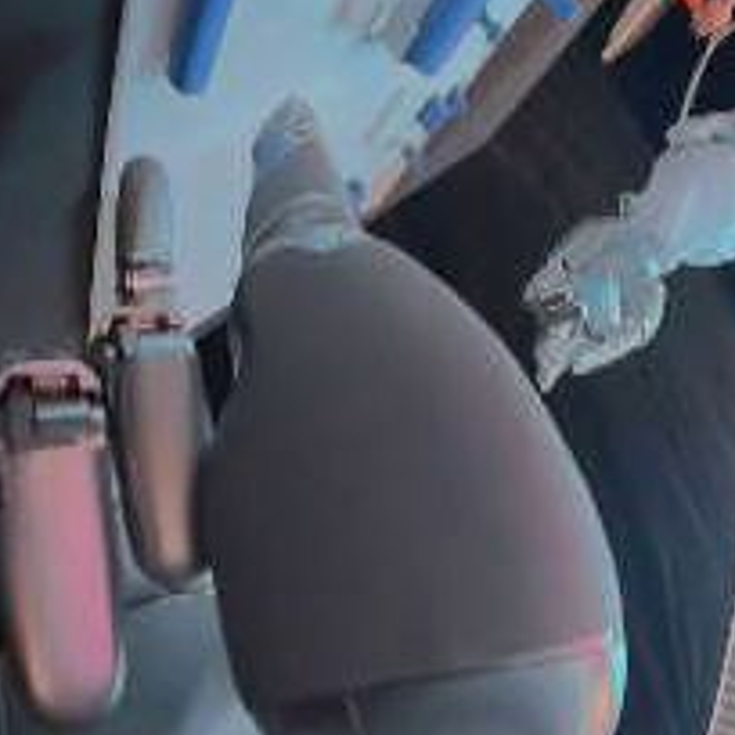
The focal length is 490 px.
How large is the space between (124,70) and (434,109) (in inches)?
11.09

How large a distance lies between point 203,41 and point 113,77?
1.39 inches

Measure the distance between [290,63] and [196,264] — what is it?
5.25 inches

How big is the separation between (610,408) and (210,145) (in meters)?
1.587

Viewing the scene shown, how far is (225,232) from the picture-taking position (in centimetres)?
28.3

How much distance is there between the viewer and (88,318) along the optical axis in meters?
0.247

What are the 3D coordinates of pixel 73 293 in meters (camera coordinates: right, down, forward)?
(-0.146, -0.028, 0.212)

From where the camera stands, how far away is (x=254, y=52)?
0.167 meters

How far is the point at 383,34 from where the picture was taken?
0.671 feet

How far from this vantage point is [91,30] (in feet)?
0.350

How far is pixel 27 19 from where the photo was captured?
8.7cm

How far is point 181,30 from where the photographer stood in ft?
0.393

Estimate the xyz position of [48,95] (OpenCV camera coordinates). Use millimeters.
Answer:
(-91, -64, 112)

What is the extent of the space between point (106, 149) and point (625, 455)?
5.609ft

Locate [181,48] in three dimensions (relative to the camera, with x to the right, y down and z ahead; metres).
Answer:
(-0.051, -0.075, 0.121)

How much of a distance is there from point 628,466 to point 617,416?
0.474ft

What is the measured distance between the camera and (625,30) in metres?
1.491

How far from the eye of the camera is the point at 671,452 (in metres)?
1.638
